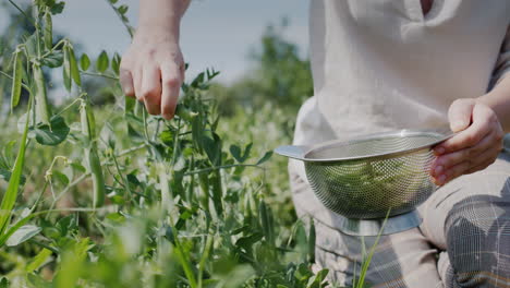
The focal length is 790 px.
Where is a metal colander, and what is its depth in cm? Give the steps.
Pixel: (372, 172)
Edges: (278, 153), (430, 164)
Size in the image = sqrt((430 - 278)^2 + (164 - 153)^2) = 152 px
Real size: about 17.4 cm
Depth = focal length * real size / size in the image = 790 * 17.4 / 152 = 90.4 cm
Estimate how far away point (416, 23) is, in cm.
112.5
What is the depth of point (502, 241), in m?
0.924
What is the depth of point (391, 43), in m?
1.149
